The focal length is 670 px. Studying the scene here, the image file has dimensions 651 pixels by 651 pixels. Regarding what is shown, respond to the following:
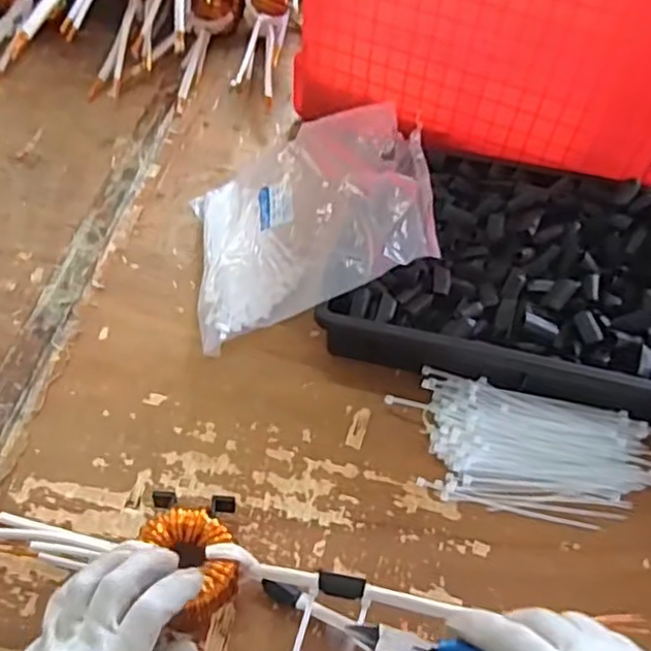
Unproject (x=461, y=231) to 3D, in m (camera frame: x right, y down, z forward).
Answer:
(0.121, -0.075, 0.649)

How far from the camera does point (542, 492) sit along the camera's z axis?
547mm

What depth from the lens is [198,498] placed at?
1.701ft

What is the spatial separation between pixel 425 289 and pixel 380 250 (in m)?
0.081

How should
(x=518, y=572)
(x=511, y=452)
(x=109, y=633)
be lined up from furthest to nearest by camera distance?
(x=511, y=452), (x=518, y=572), (x=109, y=633)

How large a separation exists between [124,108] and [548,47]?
0.457 m

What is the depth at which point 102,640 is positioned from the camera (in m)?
0.363

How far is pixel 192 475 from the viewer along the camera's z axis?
0.533m

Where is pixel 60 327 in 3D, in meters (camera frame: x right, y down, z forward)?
(-0.250, 0.007, 0.617)

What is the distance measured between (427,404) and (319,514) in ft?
0.464

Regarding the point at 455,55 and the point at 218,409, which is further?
the point at 455,55

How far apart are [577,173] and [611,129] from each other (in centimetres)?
4.4

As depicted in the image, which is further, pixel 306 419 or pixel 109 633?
pixel 306 419

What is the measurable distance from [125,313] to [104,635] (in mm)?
340

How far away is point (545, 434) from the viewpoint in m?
0.569

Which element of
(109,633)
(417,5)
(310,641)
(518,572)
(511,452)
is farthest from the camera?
(417,5)

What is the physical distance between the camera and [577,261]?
64.3 centimetres

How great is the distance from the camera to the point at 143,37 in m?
0.856

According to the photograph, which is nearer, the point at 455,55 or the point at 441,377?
the point at 441,377

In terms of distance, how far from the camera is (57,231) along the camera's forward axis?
0.692 m

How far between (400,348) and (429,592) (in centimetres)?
21.3

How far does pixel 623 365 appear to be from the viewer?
0.564m

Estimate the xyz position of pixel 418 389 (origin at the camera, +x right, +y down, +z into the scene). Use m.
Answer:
(0.080, 0.063, 0.598)
